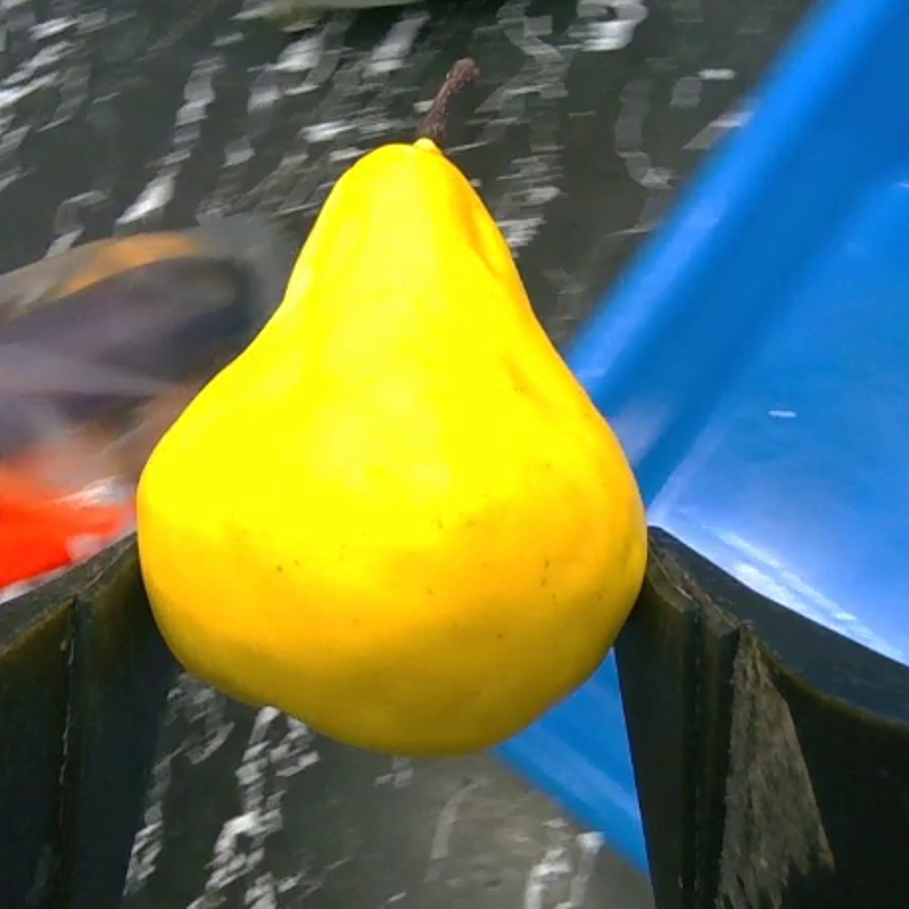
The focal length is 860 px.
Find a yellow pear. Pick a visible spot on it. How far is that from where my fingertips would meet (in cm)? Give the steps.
Where the fingertips would meet: at (401, 541), depth ≈ 14.9 cm
Yellow pear: at (391, 453), depth ≈ 10.2 cm
Forward = object depth − fingertip depth = 10.2 − 14.9 = -4.7 cm
Right of the fingertips ≈ 0.1 cm
Down from the fingertips ≈ -1.6 cm
Total distance = √(forward² + right² + down²) = √((-4.7)² + 0.1² + (-1.6)²) = 5.0 cm
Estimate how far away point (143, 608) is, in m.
0.123
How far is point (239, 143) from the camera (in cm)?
44.1
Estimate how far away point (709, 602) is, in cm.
10.3
